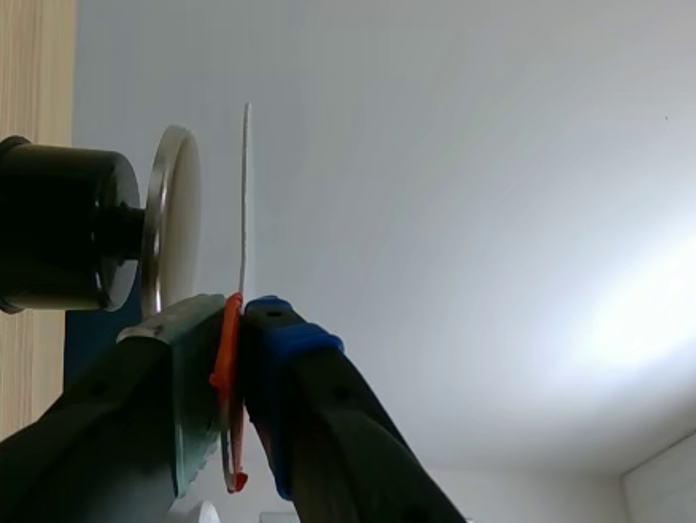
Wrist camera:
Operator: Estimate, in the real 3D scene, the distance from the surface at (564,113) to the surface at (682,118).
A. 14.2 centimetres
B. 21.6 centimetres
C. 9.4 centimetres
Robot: B
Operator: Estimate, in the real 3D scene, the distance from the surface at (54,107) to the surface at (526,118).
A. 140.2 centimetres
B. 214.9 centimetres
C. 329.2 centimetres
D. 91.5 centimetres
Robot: D
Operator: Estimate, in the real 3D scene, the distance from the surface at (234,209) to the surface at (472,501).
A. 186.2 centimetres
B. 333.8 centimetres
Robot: A
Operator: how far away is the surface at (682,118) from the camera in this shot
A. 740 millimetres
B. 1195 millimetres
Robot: B
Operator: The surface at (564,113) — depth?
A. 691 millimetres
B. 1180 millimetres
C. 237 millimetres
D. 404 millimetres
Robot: B
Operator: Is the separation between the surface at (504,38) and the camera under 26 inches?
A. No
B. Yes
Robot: A
